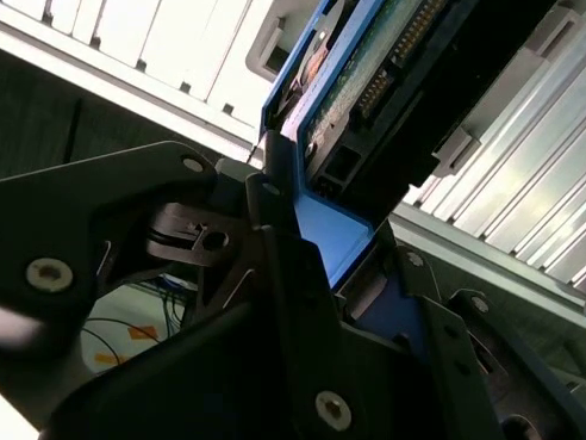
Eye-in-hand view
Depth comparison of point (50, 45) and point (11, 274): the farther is point (50, 45).
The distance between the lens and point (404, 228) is 46.8 centimeters.
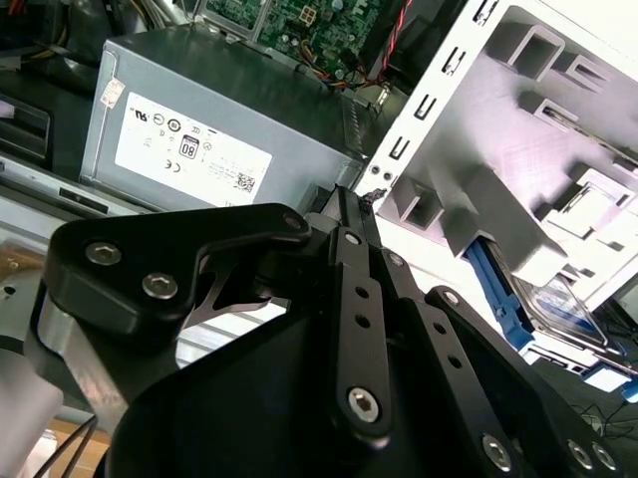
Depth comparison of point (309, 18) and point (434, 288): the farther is point (309, 18).
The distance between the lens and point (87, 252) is 7.2 centimeters.
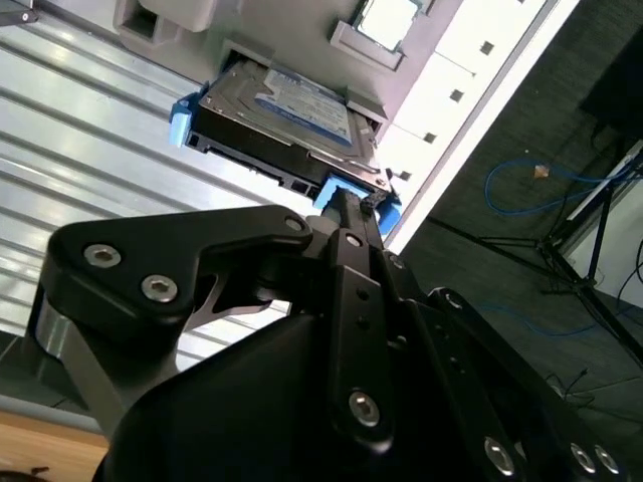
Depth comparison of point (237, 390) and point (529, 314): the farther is point (529, 314).
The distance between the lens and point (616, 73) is 103.9 centimeters.
